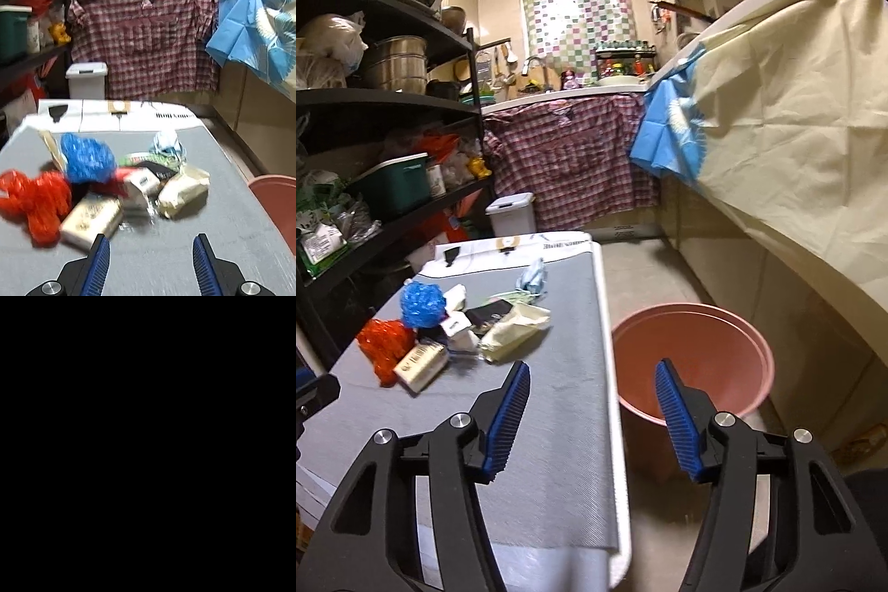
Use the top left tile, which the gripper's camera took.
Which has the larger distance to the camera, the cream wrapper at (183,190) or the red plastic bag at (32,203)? the cream wrapper
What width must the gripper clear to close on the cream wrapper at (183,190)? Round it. approximately 4 centimeters
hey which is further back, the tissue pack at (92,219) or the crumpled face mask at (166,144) the crumpled face mask
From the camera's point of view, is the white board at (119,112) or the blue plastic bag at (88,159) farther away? the white board
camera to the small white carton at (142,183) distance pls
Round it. approximately 32 centimeters
